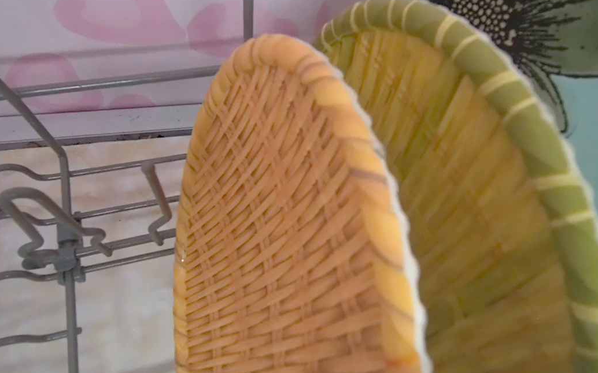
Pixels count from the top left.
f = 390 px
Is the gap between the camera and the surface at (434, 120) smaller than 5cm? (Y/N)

N

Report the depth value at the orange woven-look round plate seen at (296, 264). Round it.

13cm

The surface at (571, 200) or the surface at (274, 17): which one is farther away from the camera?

the surface at (274, 17)

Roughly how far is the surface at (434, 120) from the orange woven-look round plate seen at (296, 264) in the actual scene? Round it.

6cm

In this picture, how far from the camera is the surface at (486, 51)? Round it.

8cm

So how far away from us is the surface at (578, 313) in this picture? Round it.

7cm

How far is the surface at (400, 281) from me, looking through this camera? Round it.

7cm

